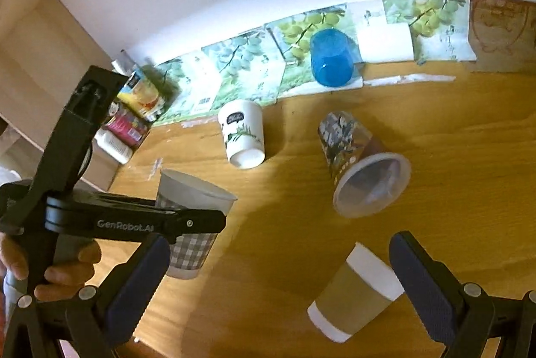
Keeping the blue cup at pixel (x=331, y=58) visible while masking the white printed cup at pixel (x=242, y=133), from which side of the image should a card slide in: left or right?
Answer:
Left
If I'm facing the camera, should I look to my right or left of the white printed cup at pixel (x=242, y=133) to find the picture-printed cup at pixel (x=357, y=159)?
Answer:
Left
If the photo were rotated 90 degrees clockwise, which would be further right: the picture-printed cup at pixel (x=357, y=159) or the blue cup at pixel (x=331, y=58)?
Answer:
The blue cup
